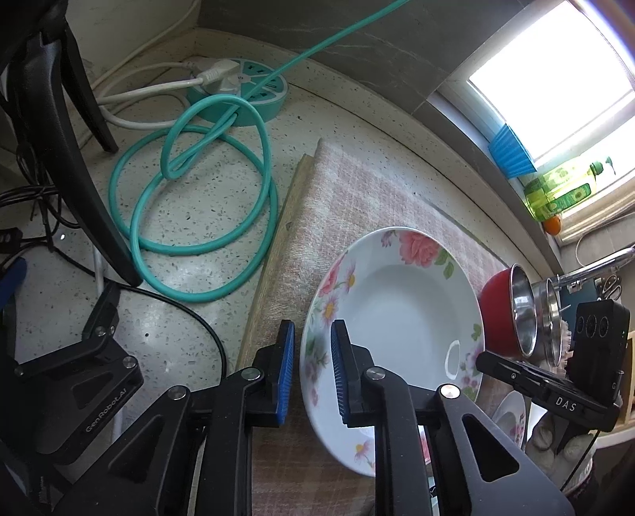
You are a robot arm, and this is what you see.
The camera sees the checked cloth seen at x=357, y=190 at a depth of 207 millimeters.
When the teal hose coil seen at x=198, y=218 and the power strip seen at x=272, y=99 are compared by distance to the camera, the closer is the teal hose coil.
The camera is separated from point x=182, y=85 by 125 millimeters.
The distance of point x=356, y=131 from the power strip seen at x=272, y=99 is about 133 millimeters.
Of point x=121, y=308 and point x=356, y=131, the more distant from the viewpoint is point x=356, y=131.
